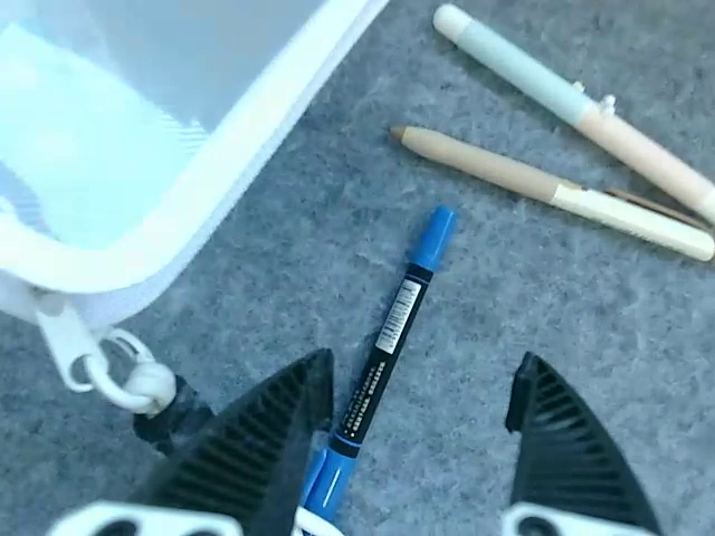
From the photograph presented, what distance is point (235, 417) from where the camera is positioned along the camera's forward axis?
9.8cm

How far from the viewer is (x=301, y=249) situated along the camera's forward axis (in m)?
0.199

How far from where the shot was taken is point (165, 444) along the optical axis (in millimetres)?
135

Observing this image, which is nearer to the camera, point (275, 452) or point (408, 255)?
point (275, 452)

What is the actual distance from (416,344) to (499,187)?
72mm

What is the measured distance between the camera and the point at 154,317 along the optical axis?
195mm

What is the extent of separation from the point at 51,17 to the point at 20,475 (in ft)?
0.597

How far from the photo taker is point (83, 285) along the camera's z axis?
0.099 m

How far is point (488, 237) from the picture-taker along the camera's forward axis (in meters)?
0.201

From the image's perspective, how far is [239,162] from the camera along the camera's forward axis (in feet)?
0.404

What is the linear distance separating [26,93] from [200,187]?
137 millimetres

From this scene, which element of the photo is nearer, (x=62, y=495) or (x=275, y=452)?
(x=275, y=452)

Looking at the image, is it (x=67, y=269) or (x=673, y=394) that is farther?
(x=673, y=394)

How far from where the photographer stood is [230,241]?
199mm

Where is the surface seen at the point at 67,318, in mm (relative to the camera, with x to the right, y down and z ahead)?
(-65, 11, 109)

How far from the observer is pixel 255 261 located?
0.198 m

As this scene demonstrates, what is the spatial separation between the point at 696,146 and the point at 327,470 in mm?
195

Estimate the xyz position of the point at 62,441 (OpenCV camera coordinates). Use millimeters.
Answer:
(-117, 66, 191)

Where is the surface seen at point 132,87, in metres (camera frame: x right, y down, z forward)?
(-0.097, -0.073, 0.205)

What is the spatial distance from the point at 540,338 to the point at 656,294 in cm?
5.0

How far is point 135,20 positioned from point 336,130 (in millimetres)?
95
